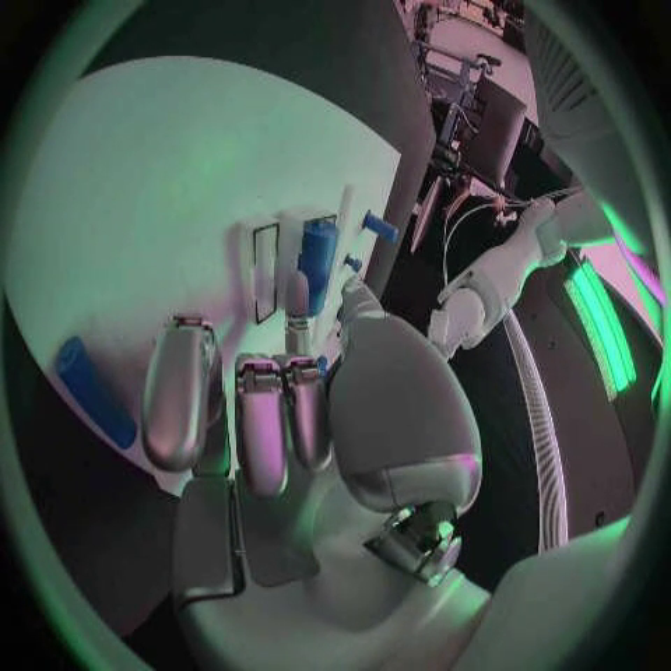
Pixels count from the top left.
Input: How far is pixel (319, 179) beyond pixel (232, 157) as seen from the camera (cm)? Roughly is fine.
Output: That's about 6cm.
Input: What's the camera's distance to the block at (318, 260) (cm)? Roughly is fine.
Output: That's 12cm.
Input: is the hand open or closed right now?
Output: partly closed, fingers curled
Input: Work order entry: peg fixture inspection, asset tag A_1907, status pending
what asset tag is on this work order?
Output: The asset tag is A_1907.
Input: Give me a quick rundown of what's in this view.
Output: A robotic hand with grey, metallic-looking fingers is reaching over a pale round-edged surface with several blue pieces on it. There are rectangular outlines on the surface, one next to a blue piece near the fingertips. Off to the right there's another pale robot arm or hand, a glowing green light strip and some dark equipment with cables.
